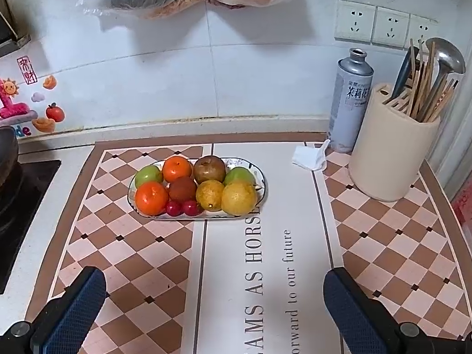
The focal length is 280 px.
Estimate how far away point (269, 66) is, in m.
0.564
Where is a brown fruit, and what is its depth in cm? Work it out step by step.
Location: (209, 169)
Opposite edges: (192, 171), (226, 167)
Apparent span = √((226 - 192)² + (171 - 167)²) = 34 px
Real span ≈ 6.5 cm
Depth = focal length · real span / apparent span = 280 · 6.5 / 34 = 53.5 cm
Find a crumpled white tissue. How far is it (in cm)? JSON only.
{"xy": [309, 157], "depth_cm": 60.4}
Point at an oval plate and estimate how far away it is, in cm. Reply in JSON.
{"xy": [261, 195], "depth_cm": 53.1}
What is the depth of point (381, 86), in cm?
45.1
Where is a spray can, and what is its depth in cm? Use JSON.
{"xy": [352, 99], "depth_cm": 51.4}
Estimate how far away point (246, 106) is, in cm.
65.0
